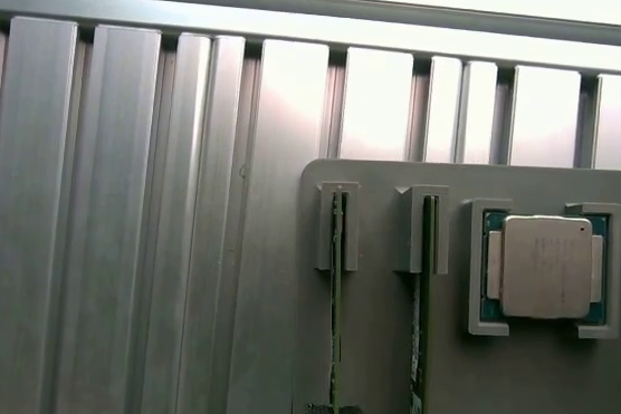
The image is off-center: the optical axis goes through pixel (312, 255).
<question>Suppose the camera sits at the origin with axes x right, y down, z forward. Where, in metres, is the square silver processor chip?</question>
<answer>0.098, -0.002, 0.184</answer>
